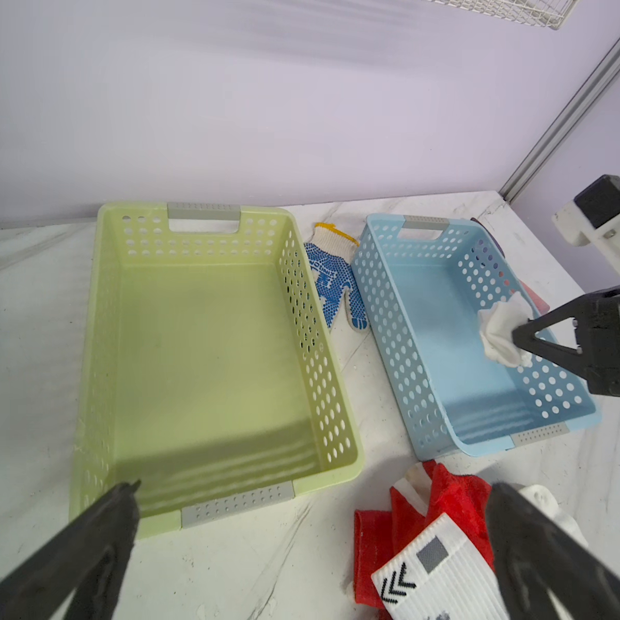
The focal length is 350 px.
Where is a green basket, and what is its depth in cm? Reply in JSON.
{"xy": [106, 375], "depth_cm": 30.9}
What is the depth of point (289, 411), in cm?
37.5
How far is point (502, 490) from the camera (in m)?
0.09
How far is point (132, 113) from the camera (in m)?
0.40
